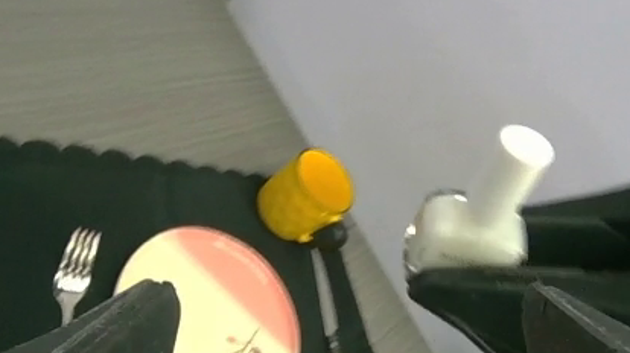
Would a camera move just long enough to touch the white nail polish bottle at x=475, y=225 be too short to touch the yellow cup at x=306, y=195? Answer: Yes.
If the white nail polish bottle at x=475, y=225 were moved to exactly where the yellow cup at x=306, y=195 is, would it look bigger in the photo? Answer: No.
If the picture were mirrored horizontally, on which side of the yellow cup at x=306, y=195 would the white nail polish bottle at x=475, y=225 show up, left or right? Answer: Left.
After a horizontal flip of the picture, would the yellow cup at x=306, y=195 sit further to the left or right than the white nail polish bottle at x=475, y=225? Answer: Right.
